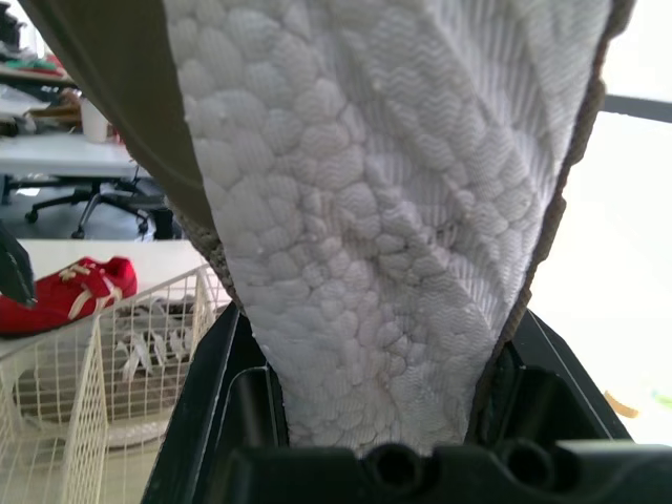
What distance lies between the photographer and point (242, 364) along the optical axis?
63 millimetres

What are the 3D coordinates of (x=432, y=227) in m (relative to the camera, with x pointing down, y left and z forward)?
(-0.003, -0.015, 0.061)

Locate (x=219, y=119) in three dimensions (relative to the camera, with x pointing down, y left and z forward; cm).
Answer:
(-2.3, 1.9, 7.1)

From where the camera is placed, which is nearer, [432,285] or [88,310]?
[432,285]

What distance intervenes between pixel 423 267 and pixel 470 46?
3.8 cm

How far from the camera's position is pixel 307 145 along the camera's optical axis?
2.79 inches

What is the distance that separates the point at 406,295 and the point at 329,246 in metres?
0.014

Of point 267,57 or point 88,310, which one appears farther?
point 88,310

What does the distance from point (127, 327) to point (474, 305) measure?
1.147 ft

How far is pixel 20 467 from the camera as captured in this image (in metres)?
0.347

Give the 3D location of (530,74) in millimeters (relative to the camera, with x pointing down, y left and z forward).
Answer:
(-31, -34, 71)

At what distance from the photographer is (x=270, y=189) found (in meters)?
0.069

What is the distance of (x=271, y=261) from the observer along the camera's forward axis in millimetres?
61

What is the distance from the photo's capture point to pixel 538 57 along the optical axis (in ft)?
0.227

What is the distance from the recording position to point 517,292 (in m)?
0.065

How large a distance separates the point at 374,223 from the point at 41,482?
0.420 meters

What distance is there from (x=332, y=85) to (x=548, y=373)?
58 millimetres

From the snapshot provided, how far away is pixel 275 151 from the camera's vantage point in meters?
0.071

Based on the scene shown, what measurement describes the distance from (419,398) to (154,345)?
0.354m

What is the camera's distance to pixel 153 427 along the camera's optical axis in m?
0.391
